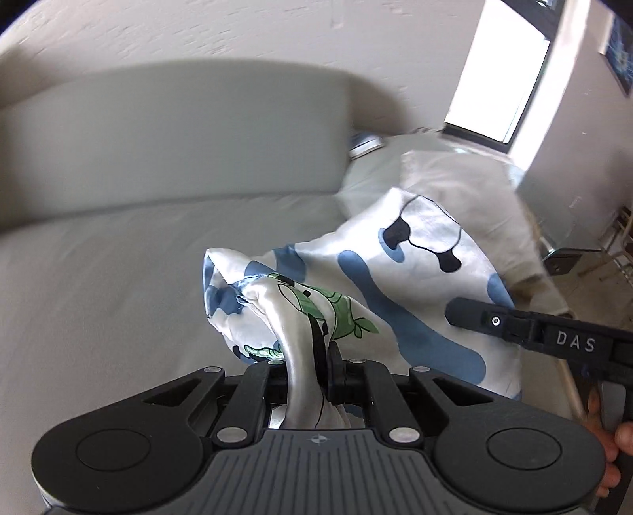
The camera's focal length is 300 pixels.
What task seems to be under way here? Someone seems to be picking up or handling a piece of patterned fabric with a gripper.
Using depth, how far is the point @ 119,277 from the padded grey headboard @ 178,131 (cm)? Around 25.5 cm
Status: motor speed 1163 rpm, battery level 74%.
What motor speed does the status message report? The reported motor speed is 1163 rpm.
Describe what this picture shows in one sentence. A black hand-held gripper holds a white cloth with blue and green patterns in front of a pale grey padded seat, with a window in the upper right.
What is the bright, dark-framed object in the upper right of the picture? A window
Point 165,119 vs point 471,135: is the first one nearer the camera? Yes
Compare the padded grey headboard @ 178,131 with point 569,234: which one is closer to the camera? The padded grey headboard @ 178,131
